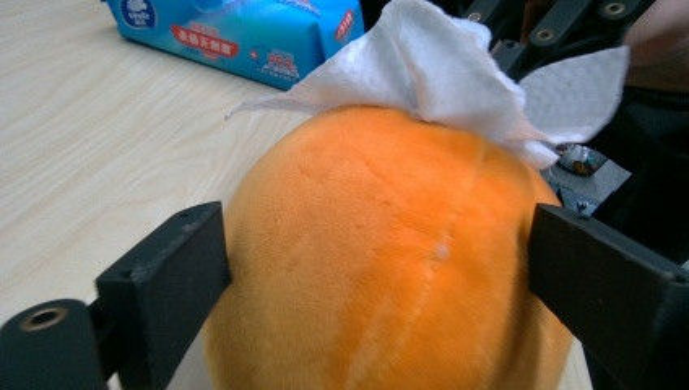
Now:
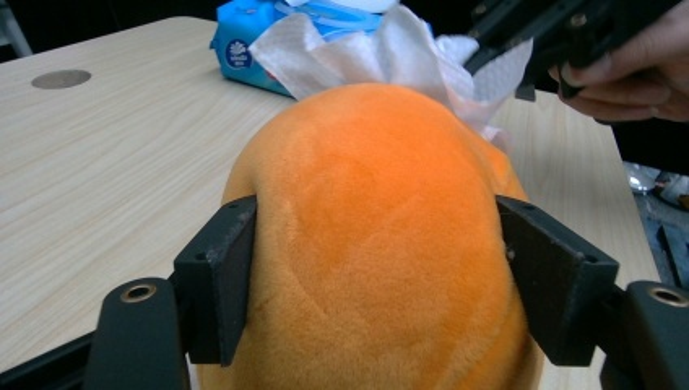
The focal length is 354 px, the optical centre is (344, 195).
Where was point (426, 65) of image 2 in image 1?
moved
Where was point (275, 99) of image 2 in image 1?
[187, 67]
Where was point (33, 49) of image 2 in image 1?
out of view
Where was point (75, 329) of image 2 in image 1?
out of view
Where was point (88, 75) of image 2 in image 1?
out of view
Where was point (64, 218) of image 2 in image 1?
out of view
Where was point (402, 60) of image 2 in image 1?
moved
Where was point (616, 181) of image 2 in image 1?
hidden
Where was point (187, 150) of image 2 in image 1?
[76, 126]
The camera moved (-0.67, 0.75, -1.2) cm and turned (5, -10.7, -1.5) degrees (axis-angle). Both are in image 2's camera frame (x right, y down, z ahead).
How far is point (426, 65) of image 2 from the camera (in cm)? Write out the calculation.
Match in image 1: it moved, so can't triangulate
Estimated depth: about 13.4 cm
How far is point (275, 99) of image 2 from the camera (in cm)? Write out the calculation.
Match in image 1: (187, 67)
Lens distortion: small
With the camera's turn undone = (187, 67) rotated by (-5, 10.7, 1.5) degrees = (267, 105)
Parallax in x = 267 - 275 = -8 px, too small to triangulate
Estimated depth: about 34.4 cm
